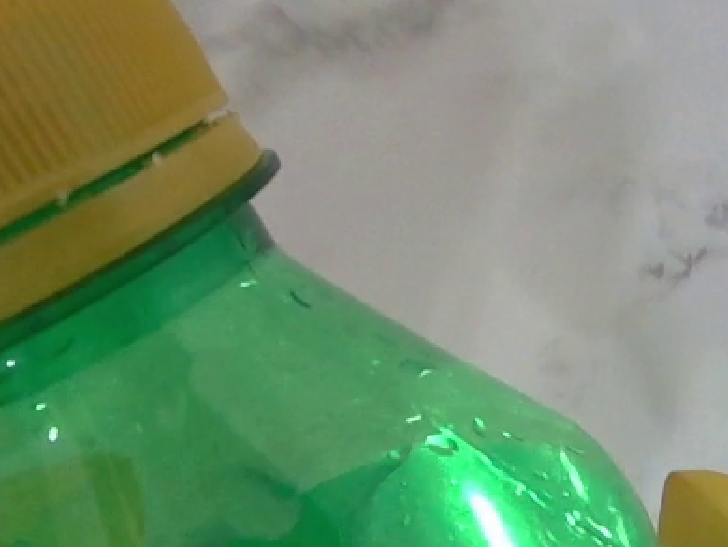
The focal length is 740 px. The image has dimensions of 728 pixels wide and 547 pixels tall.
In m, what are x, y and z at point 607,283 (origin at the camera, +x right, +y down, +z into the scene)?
(0.059, 0.002, 0.177)

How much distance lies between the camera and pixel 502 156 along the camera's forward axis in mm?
177

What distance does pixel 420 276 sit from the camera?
0.184 m

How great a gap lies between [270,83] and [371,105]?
2.6cm

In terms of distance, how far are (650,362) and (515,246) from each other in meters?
0.043

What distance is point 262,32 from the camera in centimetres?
18.2

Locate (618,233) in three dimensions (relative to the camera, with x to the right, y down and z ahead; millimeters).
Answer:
(62, -10, 175)

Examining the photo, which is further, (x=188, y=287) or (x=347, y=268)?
(x=347, y=268)

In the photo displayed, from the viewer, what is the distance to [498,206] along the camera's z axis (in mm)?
179

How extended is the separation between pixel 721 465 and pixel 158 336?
162 millimetres

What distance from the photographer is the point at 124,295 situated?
0.061 m

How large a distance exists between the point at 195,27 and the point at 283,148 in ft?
0.126

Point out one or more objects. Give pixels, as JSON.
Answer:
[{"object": "light green bottle", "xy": [289, 473]}]

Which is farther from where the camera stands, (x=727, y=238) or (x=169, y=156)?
(x=727, y=238)

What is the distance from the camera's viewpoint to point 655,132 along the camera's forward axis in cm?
17.1

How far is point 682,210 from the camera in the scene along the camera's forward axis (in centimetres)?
17.3

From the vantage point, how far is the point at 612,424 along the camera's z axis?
18.2 cm
